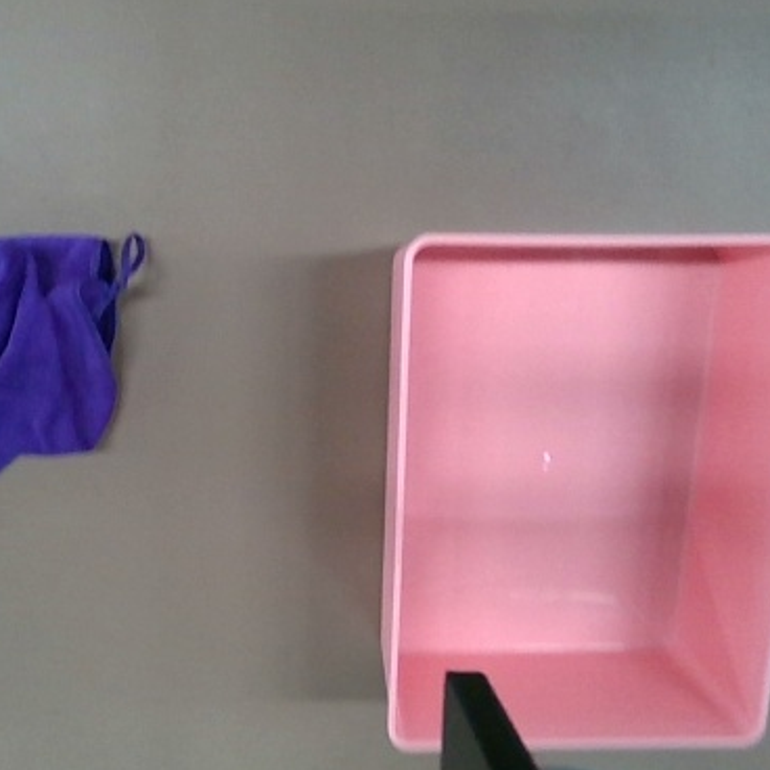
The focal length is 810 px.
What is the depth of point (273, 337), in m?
0.553
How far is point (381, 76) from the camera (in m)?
0.515
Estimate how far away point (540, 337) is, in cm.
55.2
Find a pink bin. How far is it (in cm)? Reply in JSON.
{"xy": [603, 394], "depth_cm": 56.1}
